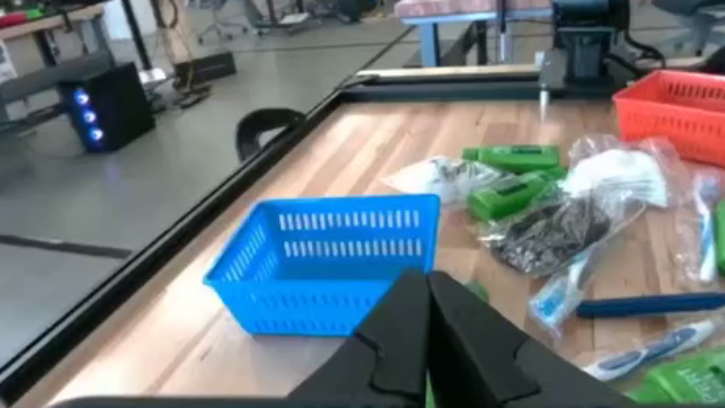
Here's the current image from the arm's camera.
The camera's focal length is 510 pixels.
- please estimate depth for the blue razor seen at (666, 305)
[mm] Number only.
= 326
- Length of the straight line joining pixel (58, 76) and the blue razor seen at (666, 305) (mm)? Number only.
= 3714
- Estimate how far from the lens pixel (58, 76) is. [mm] Number only.
= 3256
- Depth estimate for pixel (448, 233), please. [mm] Number only.
= 449
- How far away from the viewer does pixel (719, 120) sit (mm)? Number only.
= 461
